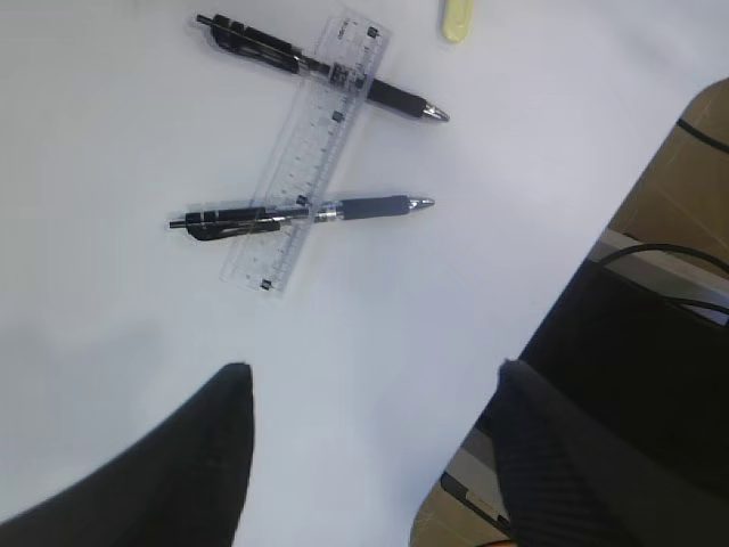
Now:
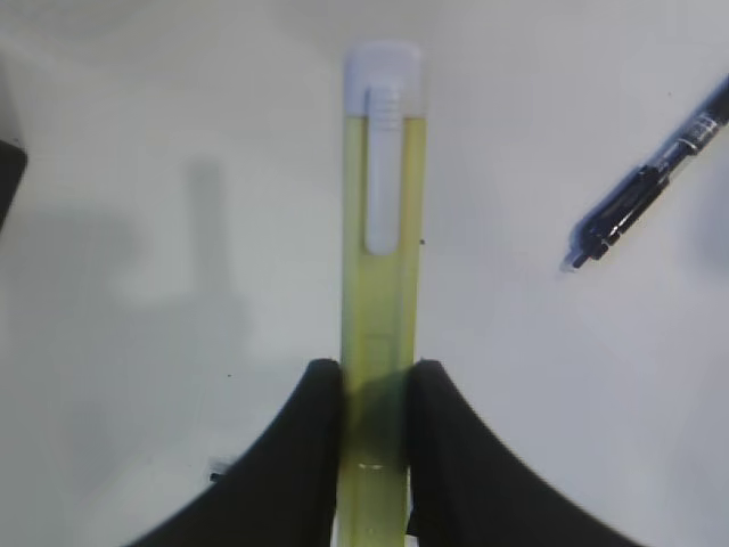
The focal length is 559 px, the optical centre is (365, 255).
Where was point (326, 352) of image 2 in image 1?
out of view
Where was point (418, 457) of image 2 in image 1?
on the gripper
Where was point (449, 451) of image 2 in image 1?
on the gripper
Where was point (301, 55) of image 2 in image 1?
out of view
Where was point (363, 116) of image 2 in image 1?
out of view
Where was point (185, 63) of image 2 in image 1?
out of view
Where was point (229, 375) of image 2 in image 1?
out of view
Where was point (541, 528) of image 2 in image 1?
on the gripper
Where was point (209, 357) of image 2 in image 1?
out of view
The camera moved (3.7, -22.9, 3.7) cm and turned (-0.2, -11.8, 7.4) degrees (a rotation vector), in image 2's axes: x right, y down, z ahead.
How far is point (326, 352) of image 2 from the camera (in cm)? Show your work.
In image 1: out of view, so can't triangulate
Depth by eye ≈ 27.9 cm
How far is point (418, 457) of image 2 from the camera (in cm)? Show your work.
In image 1: it moves with the camera, so can't triangulate
Depth by eye ≈ 10.0 cm
